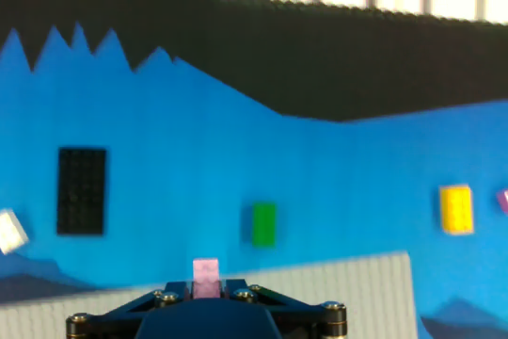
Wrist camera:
Query: Looking at this photo, what's the depth of the yellow brick at 456,196?
Result: 29.8 cm
Query: longest dimension the yellow brick at 456,196
Result: 3.5 cm
